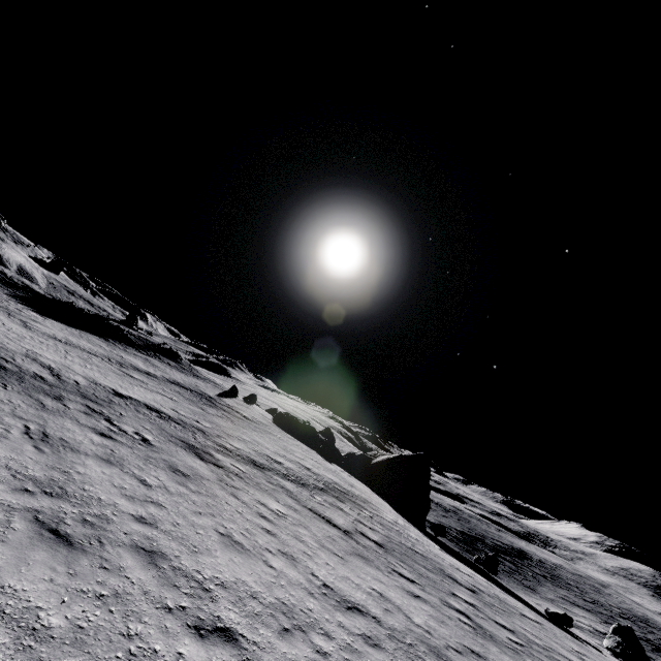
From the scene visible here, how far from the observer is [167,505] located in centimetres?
882

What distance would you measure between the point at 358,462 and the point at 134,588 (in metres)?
37.0

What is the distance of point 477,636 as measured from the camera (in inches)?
405

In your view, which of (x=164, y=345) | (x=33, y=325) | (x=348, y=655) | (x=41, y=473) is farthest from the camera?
(x=164, y=345)

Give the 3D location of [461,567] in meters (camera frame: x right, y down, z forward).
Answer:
(7.11, 12.90, 17.98)

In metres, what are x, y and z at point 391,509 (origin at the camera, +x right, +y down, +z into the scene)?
(5.17, 15.06, 27.78)

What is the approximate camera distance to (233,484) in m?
12.9

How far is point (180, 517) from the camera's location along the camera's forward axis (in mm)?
8516

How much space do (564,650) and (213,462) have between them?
15730mm

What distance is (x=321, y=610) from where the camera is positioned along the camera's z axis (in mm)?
7609

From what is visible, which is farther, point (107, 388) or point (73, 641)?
point (107, 388)

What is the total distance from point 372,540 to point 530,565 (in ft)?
204

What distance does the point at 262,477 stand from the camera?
15.9m

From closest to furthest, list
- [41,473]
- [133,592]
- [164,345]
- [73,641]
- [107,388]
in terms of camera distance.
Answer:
1. [73,641]
2. [133,592]
3. [41,473]
4. [107,388]
5. [164,345]

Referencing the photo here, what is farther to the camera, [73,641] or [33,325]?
[33,325]

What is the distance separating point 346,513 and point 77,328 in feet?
116

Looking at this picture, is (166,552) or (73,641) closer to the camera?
(73,641)

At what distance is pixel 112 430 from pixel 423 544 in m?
17.1

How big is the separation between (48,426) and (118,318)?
63.3 metres

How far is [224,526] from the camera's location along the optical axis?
9.27m

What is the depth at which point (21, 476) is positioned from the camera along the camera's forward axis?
6941 millimetres

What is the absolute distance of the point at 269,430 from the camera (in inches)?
1235

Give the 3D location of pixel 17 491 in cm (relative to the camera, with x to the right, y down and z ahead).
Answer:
(-612, 313, 645)
